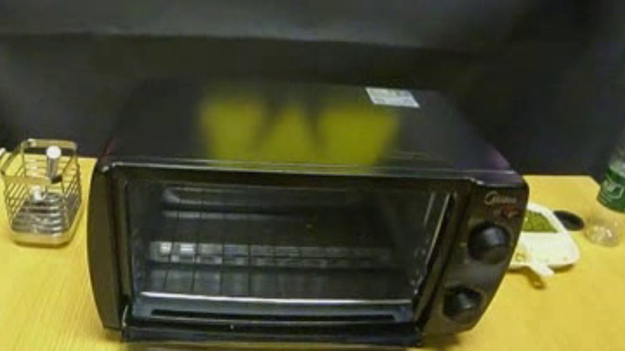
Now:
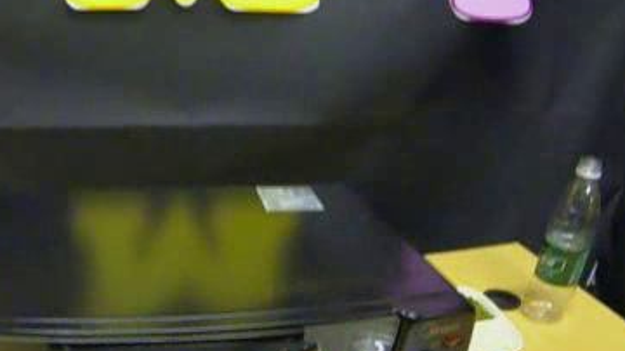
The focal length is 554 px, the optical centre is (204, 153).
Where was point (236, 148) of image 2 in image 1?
[350, 61]
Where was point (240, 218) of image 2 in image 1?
[347, 110]
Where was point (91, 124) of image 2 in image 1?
[224, 37]
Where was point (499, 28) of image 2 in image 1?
out of view
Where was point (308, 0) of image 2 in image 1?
out of view
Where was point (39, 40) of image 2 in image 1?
out of view
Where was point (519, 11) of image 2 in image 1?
out of view
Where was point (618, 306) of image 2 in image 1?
out of view
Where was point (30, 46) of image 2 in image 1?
out of view
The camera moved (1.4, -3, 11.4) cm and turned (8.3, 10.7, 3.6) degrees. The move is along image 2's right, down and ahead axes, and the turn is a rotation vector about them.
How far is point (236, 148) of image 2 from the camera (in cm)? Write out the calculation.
In image 1: (350, 61)
Lens distortion: too large to triangulate
Depth by eye ≈ 72.6 cm
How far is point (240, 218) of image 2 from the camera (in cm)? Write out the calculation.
In image 1: (347, 110)
Lens distortion: too large to triangulate
Depth by eye ≈ 37.3 cm
